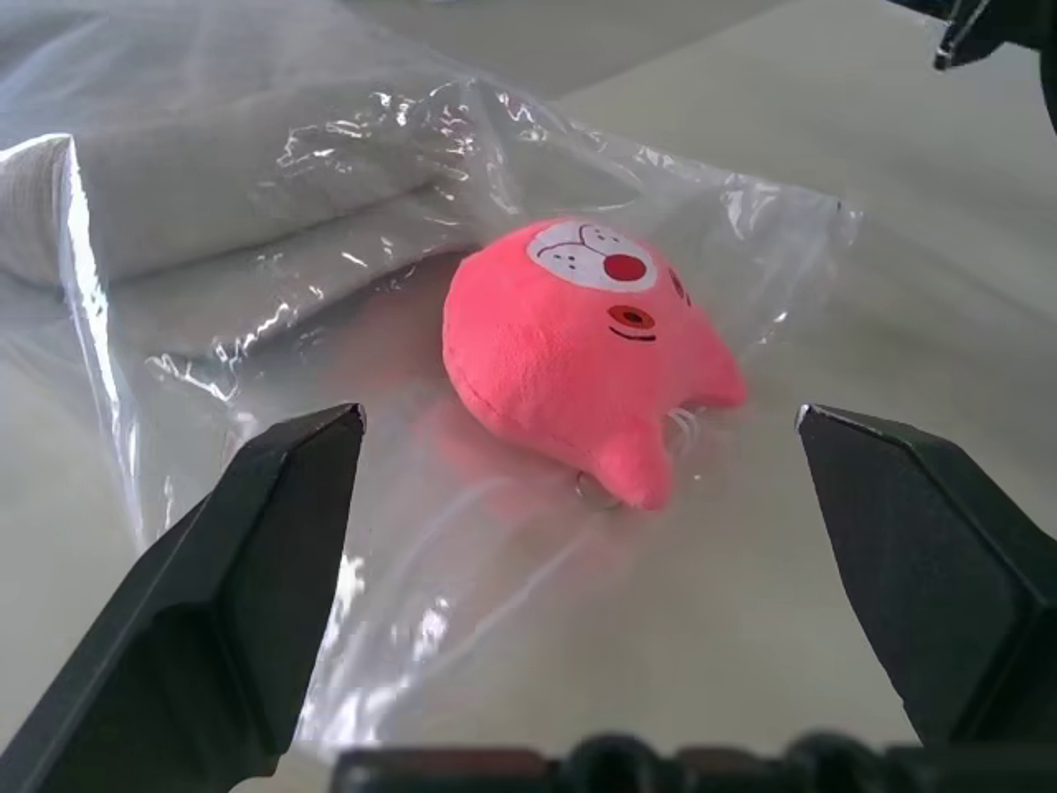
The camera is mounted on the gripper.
Estimate the toy's real width, not how big it looks in the image. Answer in centimetres. A rough figure will do. Spell it out. Seven centimetres
What's the as-the-crow-flies distance from the toy to the cap in centimetres? A rough figure will do. Spell it out. Twelve centimetres
For this image, determine the depth of the toy. Answer in centimetres. A rough figure will do. Spell it out. Seventeen centimetres
